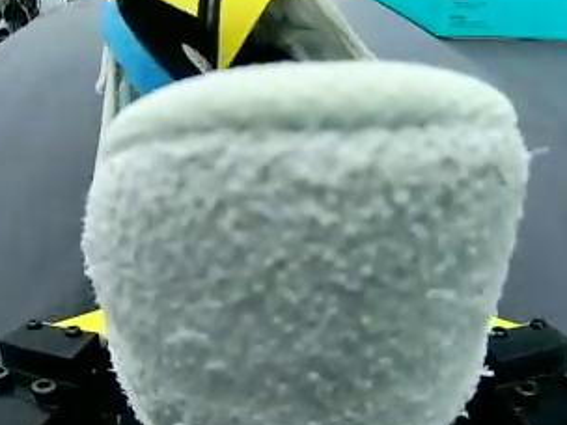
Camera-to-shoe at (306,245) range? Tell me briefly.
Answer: About 4.7 cm.
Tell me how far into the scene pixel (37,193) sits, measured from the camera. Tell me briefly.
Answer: 20.2 cm or so.
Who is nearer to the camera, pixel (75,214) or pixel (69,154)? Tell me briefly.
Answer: Should be pixel (75,214).
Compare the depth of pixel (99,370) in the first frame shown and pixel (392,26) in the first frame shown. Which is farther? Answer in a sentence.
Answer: That's pixel (392,26) in the first frame shown.
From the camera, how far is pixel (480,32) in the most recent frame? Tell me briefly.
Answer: Approximately 36.8 cm.
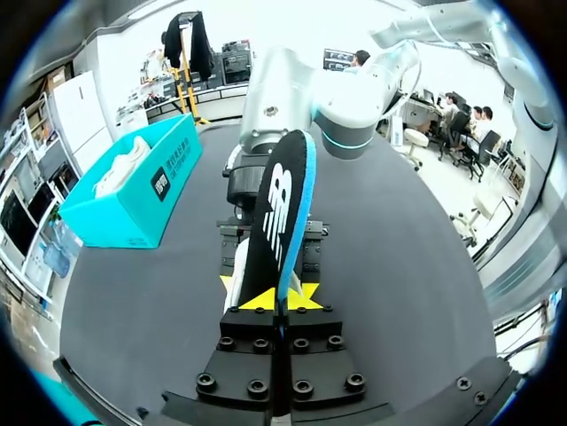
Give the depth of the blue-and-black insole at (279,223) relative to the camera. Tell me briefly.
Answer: 10.5 cm from the camera.
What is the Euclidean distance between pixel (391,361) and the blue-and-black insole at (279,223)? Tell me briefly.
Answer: approx 25.1 cm
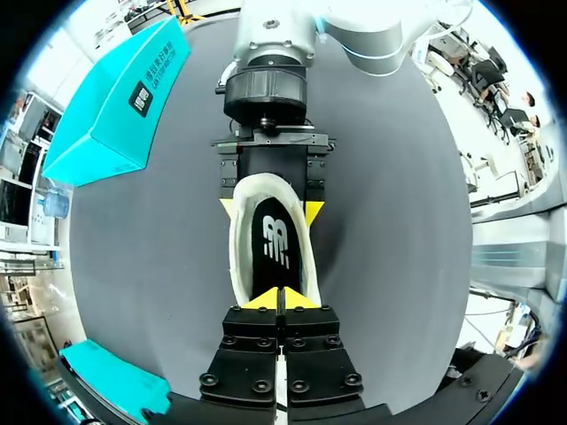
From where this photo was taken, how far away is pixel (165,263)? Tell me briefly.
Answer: Around 23.9 cm.
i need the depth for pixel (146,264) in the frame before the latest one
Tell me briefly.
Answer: Roughly 27.3 cm from the viewpoint.
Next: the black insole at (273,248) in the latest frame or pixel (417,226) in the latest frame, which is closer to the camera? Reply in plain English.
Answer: The black insole at (273,248) in the latest frame, it seems.
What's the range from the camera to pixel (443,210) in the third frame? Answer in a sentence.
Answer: It's 25.3 cm away.
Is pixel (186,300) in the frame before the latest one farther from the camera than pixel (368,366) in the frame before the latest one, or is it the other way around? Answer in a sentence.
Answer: Pixel (186,300) in the frame before the latest one is more distant.
